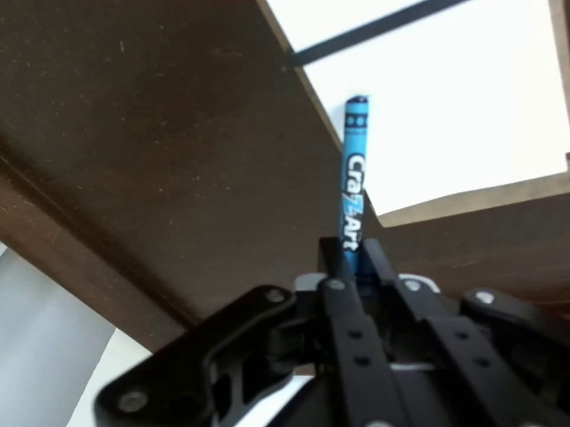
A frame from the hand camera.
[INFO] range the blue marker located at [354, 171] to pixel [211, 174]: 4 inches
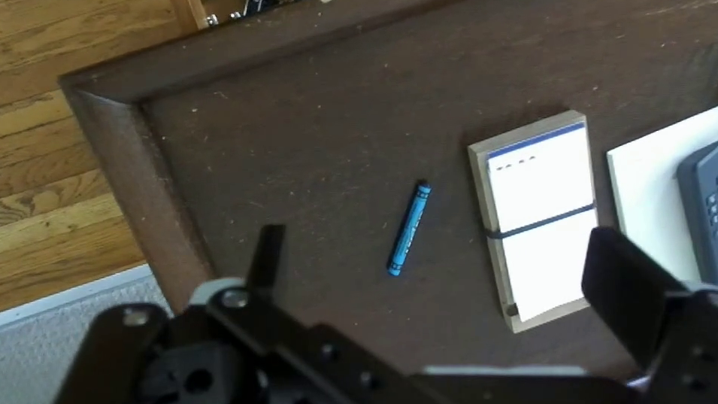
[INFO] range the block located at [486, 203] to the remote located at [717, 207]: 7 inches
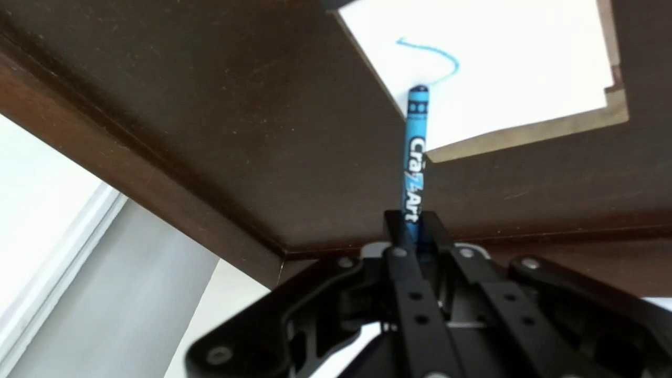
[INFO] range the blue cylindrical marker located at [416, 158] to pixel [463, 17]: 2 inches
